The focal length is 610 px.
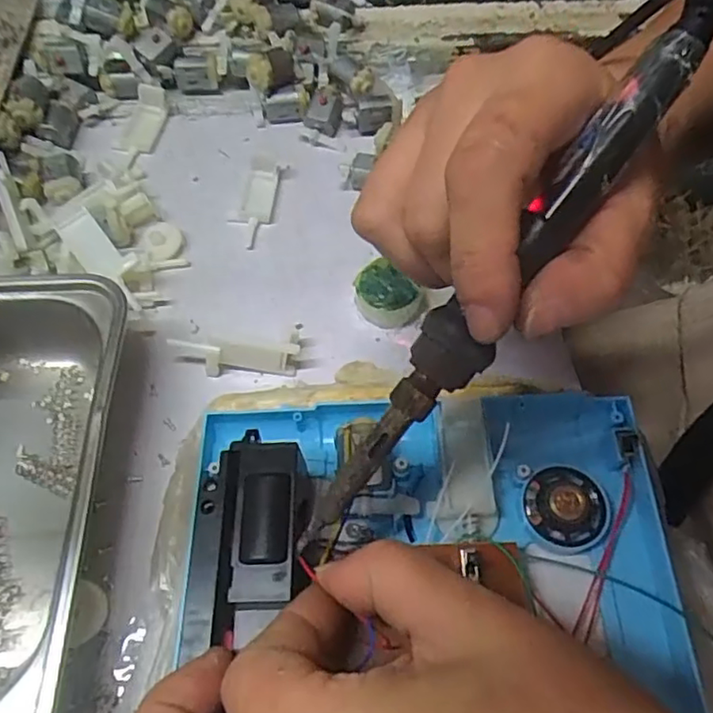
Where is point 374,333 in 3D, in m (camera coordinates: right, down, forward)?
(0.009, -0.011, 0.305)

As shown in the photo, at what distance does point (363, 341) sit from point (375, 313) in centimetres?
1.5

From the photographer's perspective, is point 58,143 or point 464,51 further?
point 464,51

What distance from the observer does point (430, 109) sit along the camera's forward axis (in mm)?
188

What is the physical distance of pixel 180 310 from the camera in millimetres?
309

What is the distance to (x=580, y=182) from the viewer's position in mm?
170

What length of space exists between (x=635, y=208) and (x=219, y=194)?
0.778ft

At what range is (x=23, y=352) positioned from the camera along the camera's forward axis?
0.279 metres

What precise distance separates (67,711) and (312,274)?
0.215 m

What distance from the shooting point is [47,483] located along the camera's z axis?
0.252m

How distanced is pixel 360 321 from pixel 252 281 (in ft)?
0.201

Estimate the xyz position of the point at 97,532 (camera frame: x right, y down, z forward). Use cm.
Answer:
(-10.5, 7.2, 24.8)

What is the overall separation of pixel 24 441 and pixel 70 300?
6.4 cm

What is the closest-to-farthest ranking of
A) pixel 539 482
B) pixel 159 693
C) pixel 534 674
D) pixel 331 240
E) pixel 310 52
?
1. pixel 534 674
2. pixel 159 693
3. pixel 539 482
4. pixel 331 240
5. pixel 310 52

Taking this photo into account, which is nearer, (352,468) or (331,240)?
(352,468)

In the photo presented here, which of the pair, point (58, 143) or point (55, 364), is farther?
point (58, 143)

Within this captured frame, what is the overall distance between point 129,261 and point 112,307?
0.052 meters

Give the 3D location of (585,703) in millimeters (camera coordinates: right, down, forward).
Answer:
(48, 73, 128)

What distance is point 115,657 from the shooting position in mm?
228

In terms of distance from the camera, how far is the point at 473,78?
0.175 m

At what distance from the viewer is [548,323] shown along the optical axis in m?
0.170

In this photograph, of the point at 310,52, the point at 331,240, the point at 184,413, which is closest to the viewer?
the point at 184,413

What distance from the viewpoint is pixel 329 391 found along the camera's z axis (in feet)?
0.803
